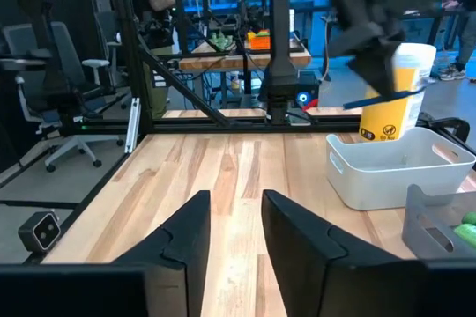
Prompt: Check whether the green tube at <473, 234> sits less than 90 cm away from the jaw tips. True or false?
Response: true

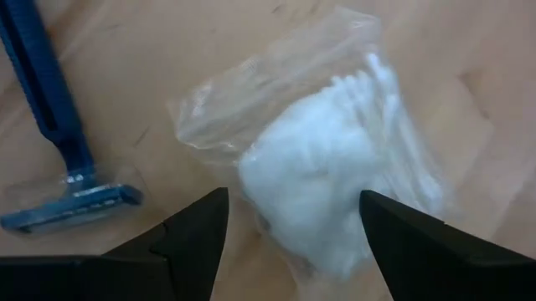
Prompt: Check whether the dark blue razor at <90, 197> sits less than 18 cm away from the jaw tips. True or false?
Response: true

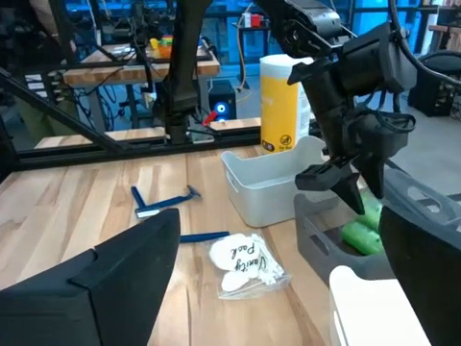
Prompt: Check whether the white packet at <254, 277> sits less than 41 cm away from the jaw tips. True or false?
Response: true

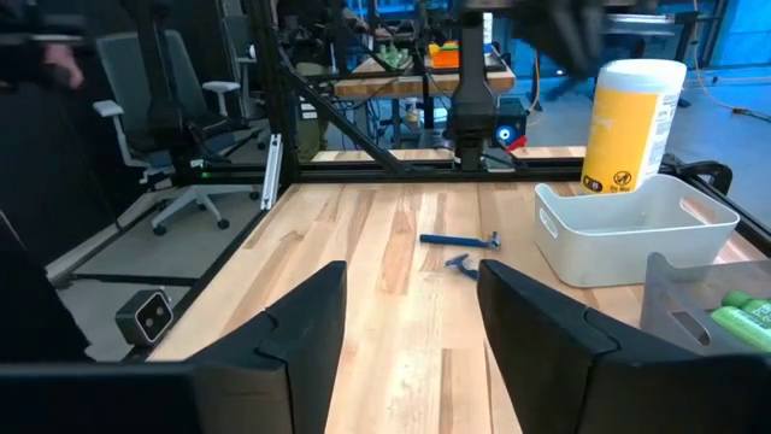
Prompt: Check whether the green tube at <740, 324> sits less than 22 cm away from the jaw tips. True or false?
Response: false

